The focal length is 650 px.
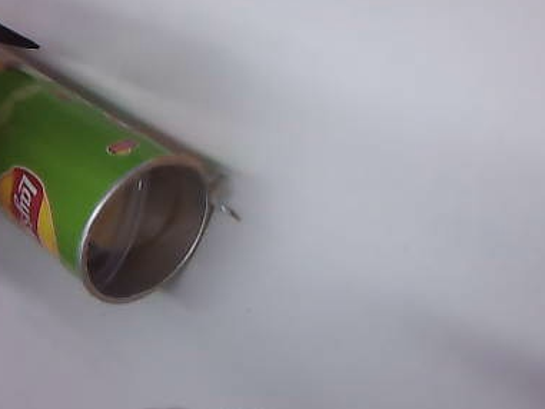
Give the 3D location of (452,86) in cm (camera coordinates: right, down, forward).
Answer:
(7.4, -4.8, 26.1)

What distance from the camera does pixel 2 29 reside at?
0.309 meters

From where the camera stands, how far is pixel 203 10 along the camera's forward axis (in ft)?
1.078

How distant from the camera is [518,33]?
25.0 centimetres

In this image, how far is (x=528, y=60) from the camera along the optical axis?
0.247 meters

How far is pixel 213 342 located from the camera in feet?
0.995

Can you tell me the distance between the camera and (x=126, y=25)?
0.353 m

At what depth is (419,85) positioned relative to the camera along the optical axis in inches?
10.55

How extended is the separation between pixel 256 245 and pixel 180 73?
0.099m

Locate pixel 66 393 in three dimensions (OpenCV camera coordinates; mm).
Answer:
(-105, 96, 344)

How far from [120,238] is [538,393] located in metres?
0.184

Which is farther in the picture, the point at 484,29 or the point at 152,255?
the point at 152,255

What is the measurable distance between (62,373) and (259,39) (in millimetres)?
198

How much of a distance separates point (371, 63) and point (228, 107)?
2.93 inches

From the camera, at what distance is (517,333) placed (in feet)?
0.783

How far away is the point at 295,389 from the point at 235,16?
0.178 m

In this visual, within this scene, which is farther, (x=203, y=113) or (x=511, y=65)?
(x=203, y=113)

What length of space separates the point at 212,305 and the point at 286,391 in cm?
5.3

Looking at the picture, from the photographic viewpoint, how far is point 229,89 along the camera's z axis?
1.032 ft

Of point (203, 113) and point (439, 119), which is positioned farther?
point (203, 113)

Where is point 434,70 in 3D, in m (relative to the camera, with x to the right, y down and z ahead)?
(0.067, -0.056, 0.266)
